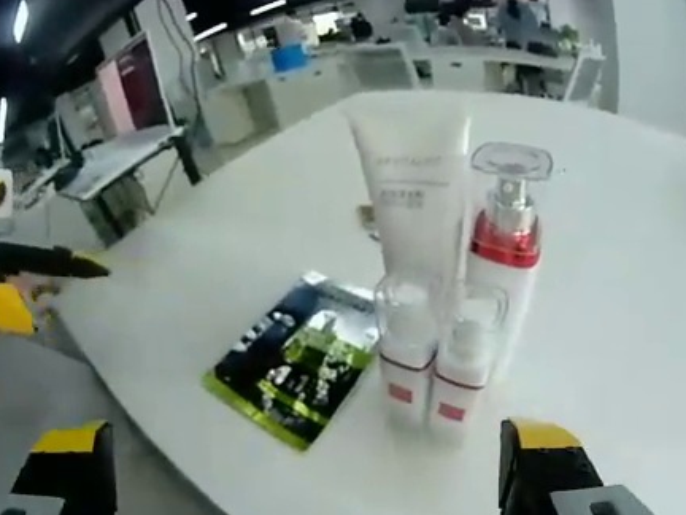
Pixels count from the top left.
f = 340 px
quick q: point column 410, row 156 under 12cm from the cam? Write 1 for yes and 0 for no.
0
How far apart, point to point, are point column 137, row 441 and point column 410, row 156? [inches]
approximately 12.4in
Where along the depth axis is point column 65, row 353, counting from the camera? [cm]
approximately 31.3cm
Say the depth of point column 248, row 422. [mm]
approximately 230mm
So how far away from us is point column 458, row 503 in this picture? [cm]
approximately 15.8cm
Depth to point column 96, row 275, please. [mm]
approximately 272mm
